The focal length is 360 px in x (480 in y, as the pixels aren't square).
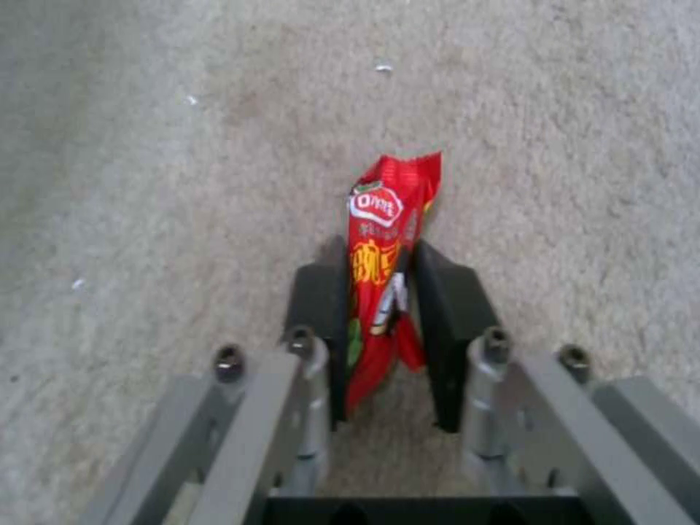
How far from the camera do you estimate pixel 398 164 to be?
12.2 cm

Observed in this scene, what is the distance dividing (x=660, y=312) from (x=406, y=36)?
0.149 metres

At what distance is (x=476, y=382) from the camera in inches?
3.34

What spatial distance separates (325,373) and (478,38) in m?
0.162

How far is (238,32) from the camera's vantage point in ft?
0.594

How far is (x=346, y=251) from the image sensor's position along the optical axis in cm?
12.1

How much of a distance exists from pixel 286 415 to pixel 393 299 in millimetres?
55

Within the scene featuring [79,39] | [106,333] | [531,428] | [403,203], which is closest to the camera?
[531,428]

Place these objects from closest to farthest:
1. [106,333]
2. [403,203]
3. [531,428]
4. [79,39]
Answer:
[531,428] → [403,203] → [106,333] → [79,39]

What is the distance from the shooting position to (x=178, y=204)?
15.8 cm

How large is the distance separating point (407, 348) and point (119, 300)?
0.119 meters

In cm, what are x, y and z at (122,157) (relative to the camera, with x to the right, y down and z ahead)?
(-10.5, -3.6, 16.3)

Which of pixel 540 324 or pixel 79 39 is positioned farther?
pixel 79 39

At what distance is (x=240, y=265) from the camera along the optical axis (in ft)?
0.498

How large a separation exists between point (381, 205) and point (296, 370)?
5.6 cm

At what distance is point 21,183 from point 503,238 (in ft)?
0.710

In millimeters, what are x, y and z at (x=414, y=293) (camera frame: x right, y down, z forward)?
(22, 8, 124)

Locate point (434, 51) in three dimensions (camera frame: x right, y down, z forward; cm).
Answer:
(4.3, -8.1, 18.0)

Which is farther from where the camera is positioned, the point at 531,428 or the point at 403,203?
the point at 403,203

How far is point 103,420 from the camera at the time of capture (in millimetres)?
133

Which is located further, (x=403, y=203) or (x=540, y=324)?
(x=540, y=324)

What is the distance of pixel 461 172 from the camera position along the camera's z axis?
163mm

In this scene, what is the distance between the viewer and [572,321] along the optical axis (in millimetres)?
147
